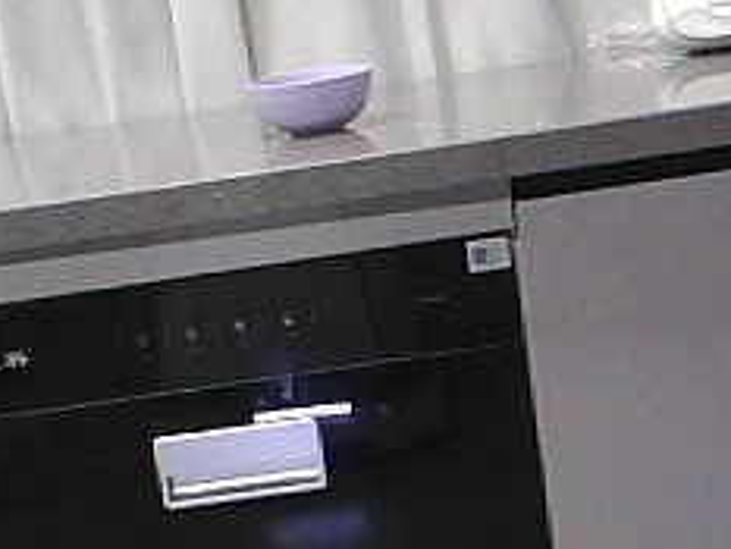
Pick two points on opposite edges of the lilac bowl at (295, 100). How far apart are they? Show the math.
Physical size ~ 11.2 cm
Opposite edges: (255, 100), (365, 100)
Apparent size = 365 - 255 = 110 px
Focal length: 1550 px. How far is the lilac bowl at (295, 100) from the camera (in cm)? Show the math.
Depth = focal length * physical size / apparent size = 1550 * 11.2 / 110 = 157.8 cm
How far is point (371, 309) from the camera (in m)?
1.483
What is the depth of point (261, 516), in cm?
155.2
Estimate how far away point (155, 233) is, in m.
1.453
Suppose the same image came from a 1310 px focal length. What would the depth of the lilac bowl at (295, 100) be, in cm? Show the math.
Depth = focal length * physical size / apparent size = 1310 * 11.2 / 110 = 133.4 cm
